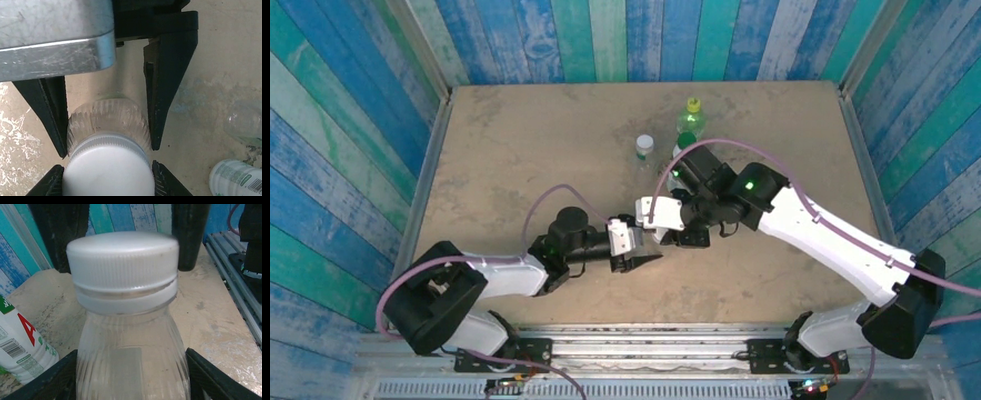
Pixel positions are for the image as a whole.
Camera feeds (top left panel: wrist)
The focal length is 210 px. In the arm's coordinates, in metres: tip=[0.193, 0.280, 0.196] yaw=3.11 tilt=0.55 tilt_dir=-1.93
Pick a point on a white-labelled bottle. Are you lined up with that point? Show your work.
White-labelled bottle: pixel (242, 187)
Going straight down, the gripper lands at: (108, 174)
Gap right in the picture ≈ 0.185 m
Gap up in the picture ≈ -0.063 m
Picture right, in the arm's axes = (cos(yaw), sin(yaw)) = (cos(3.11), sin(3.11)) = (-1.000, 0.032)
Picture up, in the arm's axes = (-sin(yaw), cos(yaw)) = (-0.032, -1.000)
Move = gap right × picture right + gap up × picture up = 0.185 × (-1.000, 0.032) + (-0.063) × (-0.032, -1.000) = (-0.183, 0.069) m
Target = tip + move = (0.193, 0.280) + (-0.183, 0.069) = (0.010, 0.349) m
Length of the move = √((-0.183)² + 0.069²) = 0.196 m
Lined up (within 0.02 m)? 0.196 ≥ 0.02, so no
